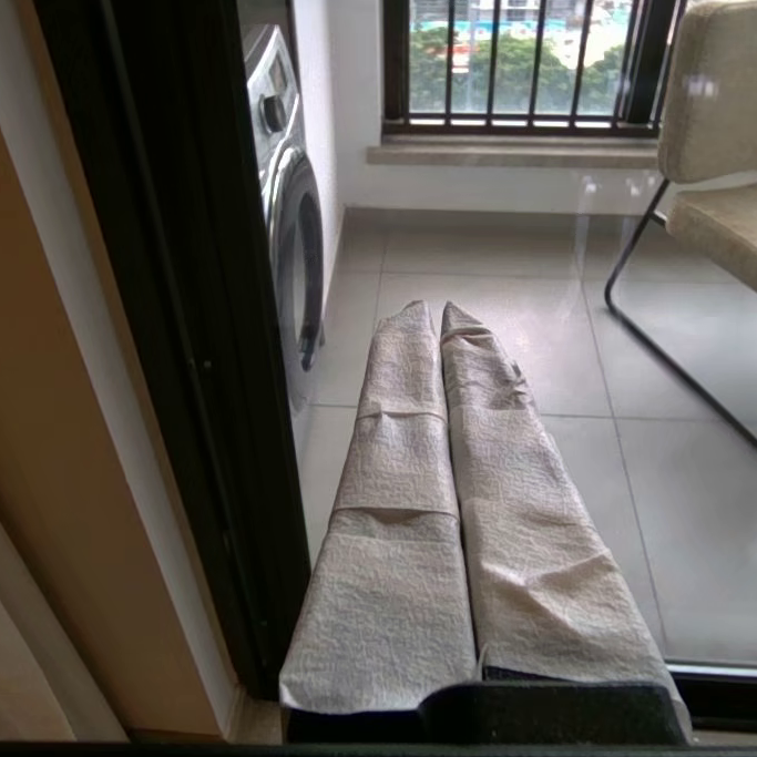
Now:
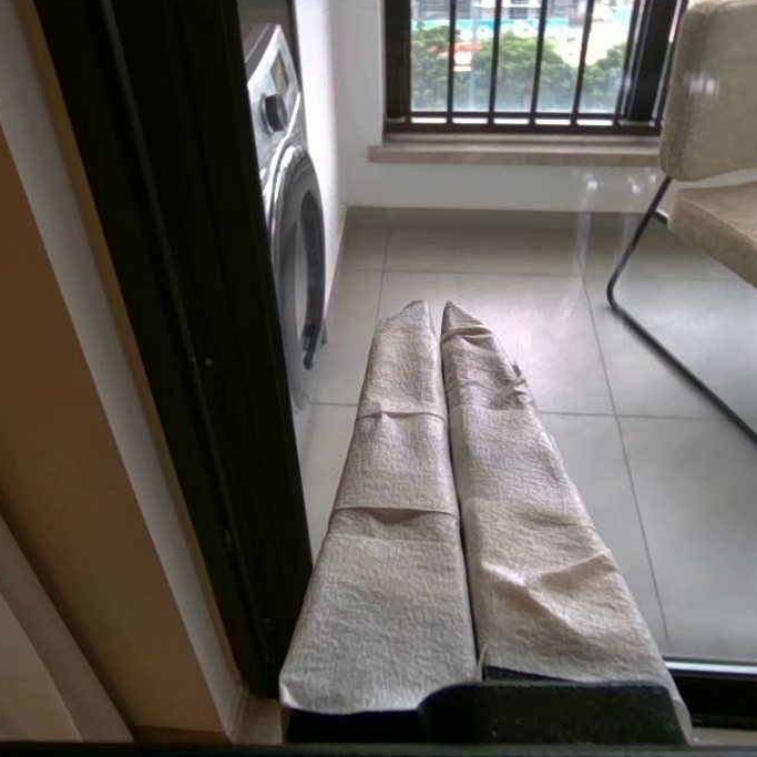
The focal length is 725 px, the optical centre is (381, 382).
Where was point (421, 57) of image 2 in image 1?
[419, 58]
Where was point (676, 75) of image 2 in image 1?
[675, 78]
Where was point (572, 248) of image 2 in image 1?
[570, 250]
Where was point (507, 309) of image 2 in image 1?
[504, 311]
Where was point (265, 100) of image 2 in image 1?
[264, 101]
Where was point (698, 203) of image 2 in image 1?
[696, 205]
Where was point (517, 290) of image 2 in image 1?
[514, 292]
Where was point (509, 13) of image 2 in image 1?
[507, 15]
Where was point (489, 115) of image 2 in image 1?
[487, 117]
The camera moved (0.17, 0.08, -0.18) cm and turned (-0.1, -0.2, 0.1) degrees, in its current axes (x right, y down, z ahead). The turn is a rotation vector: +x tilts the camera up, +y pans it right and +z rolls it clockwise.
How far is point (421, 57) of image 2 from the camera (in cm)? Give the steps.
Match in image 1: (419, 58)
Lens distortion: small
Without the rotation = (419, 58) rotated by (0.1, 0.2, -0.1) degrees = (421, 56)
Parallax in y = 56 − 57 = -1 px, too small to triangulate
Depth by eye ≈ 200.9 cm
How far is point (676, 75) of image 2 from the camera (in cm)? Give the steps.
Match in image 1: (675, 78)
Lens distortion: small
Without the rotation = (675, 78) rotated by (0.1, 0.2, -0.1) degrees = (678, 76)
Parallax in x = 678 − 676 = 2 px, too small to triangulate
Depth by eye ≈ 156.0 cm
